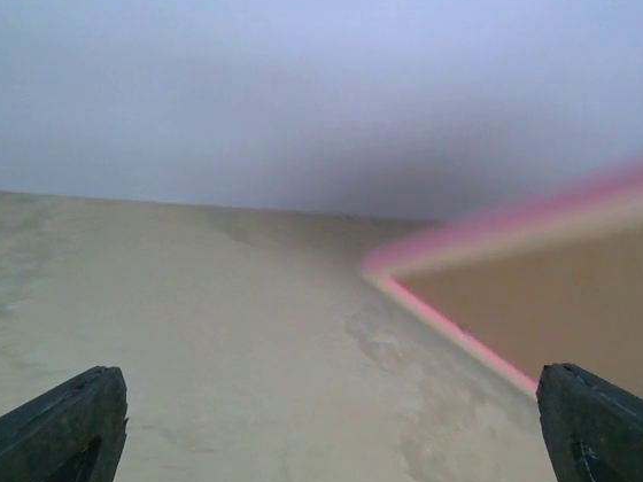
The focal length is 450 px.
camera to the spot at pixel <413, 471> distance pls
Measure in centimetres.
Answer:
It's roughly 44.6 centimetres from the lens.
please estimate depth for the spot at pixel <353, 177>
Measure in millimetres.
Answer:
Approximately 586 millimetres.
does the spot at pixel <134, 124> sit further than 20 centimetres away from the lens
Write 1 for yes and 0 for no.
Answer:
1
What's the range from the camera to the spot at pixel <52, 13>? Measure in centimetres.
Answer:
It's roughly 37.8 centimetres from the lens.
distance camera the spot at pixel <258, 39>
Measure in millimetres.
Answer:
The camera is 422 millimetres from the spot at pixel <258, 39>.
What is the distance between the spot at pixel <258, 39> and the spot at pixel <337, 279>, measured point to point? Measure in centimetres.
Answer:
I get 29.2 centimetres.
